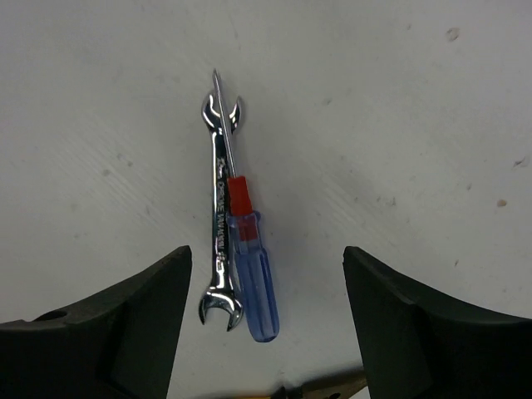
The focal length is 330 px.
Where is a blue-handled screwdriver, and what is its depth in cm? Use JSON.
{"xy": [250, 253], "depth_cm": 19.7}
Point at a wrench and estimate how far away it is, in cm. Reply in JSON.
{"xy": [220, 295], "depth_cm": 21.1}
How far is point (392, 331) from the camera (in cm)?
9.0
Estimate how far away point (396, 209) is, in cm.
20.7
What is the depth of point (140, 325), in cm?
9.0
